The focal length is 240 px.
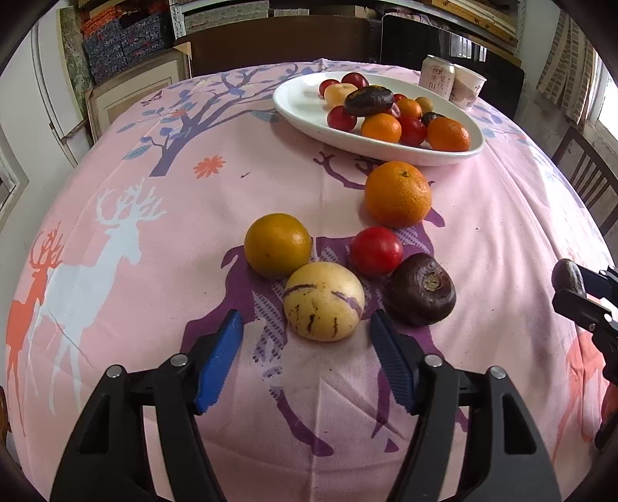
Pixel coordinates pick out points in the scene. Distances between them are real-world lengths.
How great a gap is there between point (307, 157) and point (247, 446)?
22.0 centimetres

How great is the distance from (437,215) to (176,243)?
20.1 centimetres

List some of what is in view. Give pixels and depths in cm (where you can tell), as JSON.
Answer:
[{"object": "red tomato", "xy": [376, 251], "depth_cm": 12.3}, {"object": "large orange", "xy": [398, 199], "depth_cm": 13.4}, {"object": "chair", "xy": [587, 181]}, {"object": "yellow-orange fruit", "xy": [277, 245], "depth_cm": 11.7}, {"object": "pale striped melon", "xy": [323, 306], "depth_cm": 10.1}]

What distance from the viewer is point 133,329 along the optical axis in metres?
0.119

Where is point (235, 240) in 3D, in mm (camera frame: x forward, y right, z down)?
(156, -47, -9)

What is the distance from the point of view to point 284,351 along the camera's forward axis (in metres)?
0.117

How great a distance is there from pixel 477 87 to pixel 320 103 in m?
0.324

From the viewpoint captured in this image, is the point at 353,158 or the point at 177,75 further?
the point at 177,75

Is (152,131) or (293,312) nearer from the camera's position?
(293,312)

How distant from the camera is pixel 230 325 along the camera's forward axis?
0.335 ft

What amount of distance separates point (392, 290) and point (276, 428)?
3.72 inches

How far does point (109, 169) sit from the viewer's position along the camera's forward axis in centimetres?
21.5

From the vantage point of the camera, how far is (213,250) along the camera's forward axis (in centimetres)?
15.2

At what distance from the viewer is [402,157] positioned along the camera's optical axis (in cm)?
16.9

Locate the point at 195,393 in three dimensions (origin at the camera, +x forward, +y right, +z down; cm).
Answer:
(6.1, -3.5, 4.5)

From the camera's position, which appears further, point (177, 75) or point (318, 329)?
point (177, 75)

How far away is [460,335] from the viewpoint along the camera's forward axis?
0.117 m

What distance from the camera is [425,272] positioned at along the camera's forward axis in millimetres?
120
